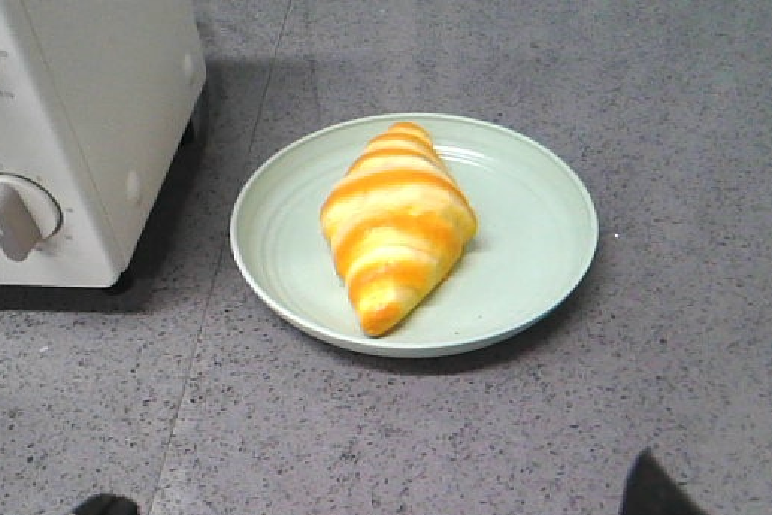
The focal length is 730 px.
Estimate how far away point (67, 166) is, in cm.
31.6
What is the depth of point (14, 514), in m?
0.320
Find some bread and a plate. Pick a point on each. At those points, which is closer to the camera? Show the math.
Bread: at (396, 226), depth ≈ 36.9 cm
Plate: at (544, 226), depth ≈ 41.5 cm
Comparison: 36.9 < 41.5
Closer to the camera: bread
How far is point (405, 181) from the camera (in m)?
0.376
